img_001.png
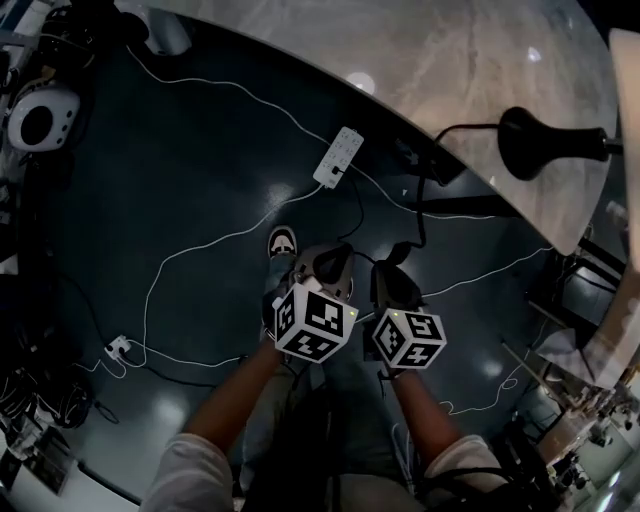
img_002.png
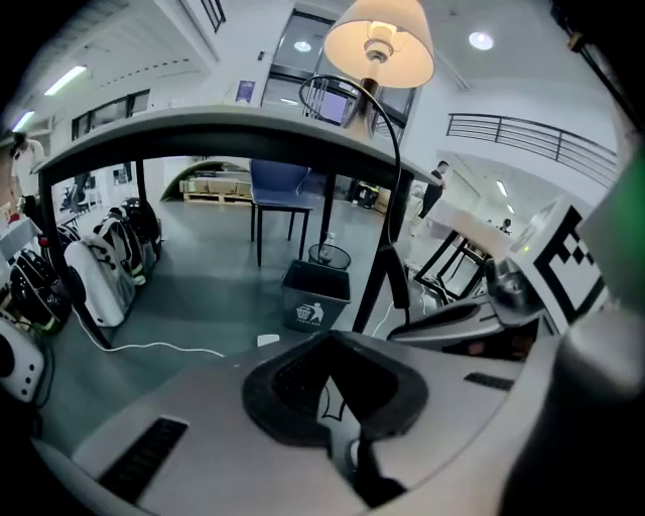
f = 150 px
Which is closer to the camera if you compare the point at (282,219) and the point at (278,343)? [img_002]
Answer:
It's the point at (278,343).
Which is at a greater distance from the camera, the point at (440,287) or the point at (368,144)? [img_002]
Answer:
The point at (440,287) is deeper.
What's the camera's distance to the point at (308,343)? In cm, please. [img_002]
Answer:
8.8 cm or so.
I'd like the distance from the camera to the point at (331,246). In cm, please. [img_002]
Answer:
Somewhere near 91.9 cm.
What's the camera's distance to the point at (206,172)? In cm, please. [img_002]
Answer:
Approximately 159.9 cm.
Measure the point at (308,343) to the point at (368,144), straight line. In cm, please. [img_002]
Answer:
Just about 25.1 cm.
